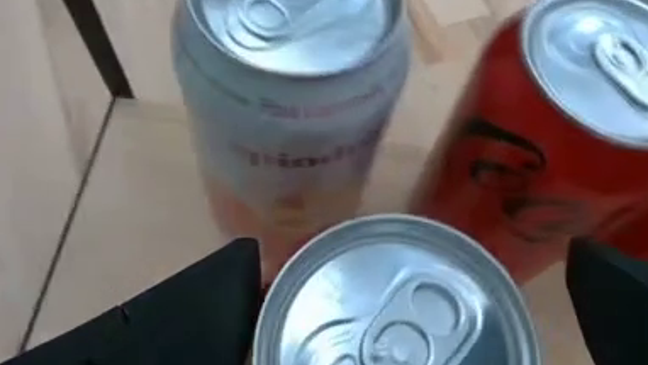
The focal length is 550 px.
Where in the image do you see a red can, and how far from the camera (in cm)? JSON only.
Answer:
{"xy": [396, 345], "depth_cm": 10.2}

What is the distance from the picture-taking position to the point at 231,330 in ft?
0.299

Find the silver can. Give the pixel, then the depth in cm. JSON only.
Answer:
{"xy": [289, 58], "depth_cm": 12.9}

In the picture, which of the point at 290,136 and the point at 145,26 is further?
the point at 145,26

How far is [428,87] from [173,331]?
0.284 m

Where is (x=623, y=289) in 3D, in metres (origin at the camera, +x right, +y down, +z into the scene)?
(0.048, 0.017, 0.084)

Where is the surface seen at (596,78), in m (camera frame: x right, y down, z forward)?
(0.069, -0.026, 0.133)

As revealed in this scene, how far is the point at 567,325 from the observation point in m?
0.229

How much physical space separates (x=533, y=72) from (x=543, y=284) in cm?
13.4

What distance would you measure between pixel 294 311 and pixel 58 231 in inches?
8.27

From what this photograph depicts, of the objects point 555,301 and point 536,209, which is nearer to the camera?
point 536,209

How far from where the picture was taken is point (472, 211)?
0.573 feet

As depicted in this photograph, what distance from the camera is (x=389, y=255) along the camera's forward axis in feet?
0.364

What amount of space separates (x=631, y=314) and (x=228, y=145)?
0.345 ft

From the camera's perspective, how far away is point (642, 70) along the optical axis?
0.135 metres

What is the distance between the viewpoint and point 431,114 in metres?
0.324

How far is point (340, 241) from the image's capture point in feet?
0.363

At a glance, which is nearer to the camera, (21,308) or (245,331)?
(245,331)

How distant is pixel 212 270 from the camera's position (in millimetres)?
89
